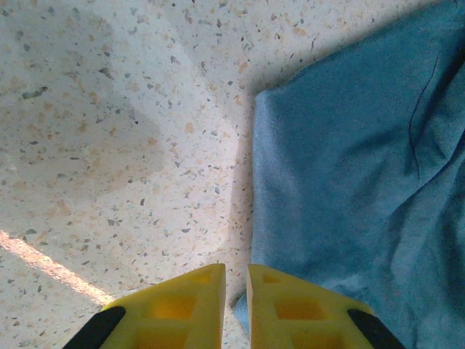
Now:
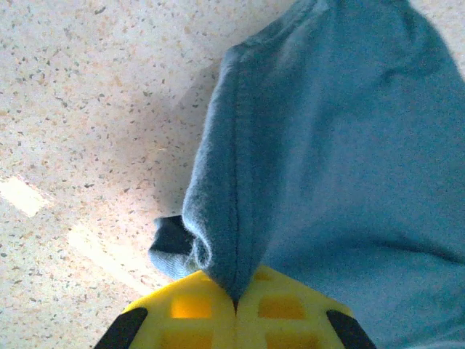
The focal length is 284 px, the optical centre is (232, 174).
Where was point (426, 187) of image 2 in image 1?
[409, 287]
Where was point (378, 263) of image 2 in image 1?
out of view
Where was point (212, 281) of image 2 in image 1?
on the gripper
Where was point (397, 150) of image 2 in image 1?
[395, 258]
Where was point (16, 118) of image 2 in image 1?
out of view
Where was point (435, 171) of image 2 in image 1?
[419, 271]
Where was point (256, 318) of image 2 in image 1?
on the gripper
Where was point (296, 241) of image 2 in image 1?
out of view
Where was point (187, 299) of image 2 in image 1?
on the gripper
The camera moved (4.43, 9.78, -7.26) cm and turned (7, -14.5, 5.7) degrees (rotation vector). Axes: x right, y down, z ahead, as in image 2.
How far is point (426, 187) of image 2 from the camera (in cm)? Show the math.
Match in image 1: (409, 287)
Lens distortion: small
Corrected for the turn = (409, 287) rotated by (-7, 14.5, -5.7) degrees = (566, 336)
Disparity in y = 336 - 187 = 149 px
Pixels from centre = 336 - 174 = 162 px
Depth = (focal length × move down - pixels from centre × move ahead) / disparity = (284 × 9.78 - 162 × (-7.26)) / 149 = (2777.52 - (-1176.12)) / 149 = 3953.64 / 149 = 26.5 cm
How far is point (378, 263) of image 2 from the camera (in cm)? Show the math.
Match in image 1: out of view, so can't triangulate
Estimated depth ≈ 24.4 cm
